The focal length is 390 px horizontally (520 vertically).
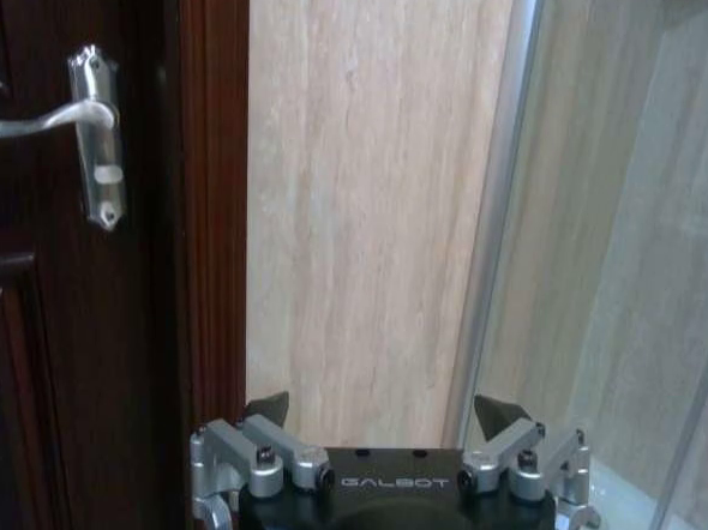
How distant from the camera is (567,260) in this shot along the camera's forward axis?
621mm

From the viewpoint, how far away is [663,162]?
1.707ft

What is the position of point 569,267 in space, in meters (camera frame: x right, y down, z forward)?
(0.347, 0.004, 0.618)

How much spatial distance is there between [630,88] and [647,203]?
125mm

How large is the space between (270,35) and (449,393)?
1.925ft

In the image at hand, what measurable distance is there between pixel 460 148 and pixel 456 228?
10.2cm

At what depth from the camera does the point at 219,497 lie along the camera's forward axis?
0.496ft

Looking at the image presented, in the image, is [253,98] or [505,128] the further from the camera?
[505,128]

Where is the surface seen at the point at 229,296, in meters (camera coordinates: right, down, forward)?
(-0.136, 0.026, 0.429)

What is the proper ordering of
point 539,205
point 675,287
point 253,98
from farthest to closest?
1. point 539,205
2. point 675,287
3. point 253,98

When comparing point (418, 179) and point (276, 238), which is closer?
point (276, 238)

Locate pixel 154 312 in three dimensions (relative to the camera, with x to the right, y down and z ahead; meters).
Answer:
(-0.238, 0.043, 0.468)

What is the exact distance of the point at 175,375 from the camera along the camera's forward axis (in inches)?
17.85

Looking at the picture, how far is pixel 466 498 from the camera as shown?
4.54 inches

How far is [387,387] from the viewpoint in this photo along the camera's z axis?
65.2 cm

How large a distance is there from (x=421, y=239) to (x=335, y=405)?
0.236 metres

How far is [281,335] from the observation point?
502 mm

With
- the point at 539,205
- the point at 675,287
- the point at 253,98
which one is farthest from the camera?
the point at 539,205

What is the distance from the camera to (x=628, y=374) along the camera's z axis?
1.842 ft

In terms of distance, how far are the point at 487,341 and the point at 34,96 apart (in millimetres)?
693

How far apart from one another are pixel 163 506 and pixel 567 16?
795 mm

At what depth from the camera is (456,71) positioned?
1.902 ft
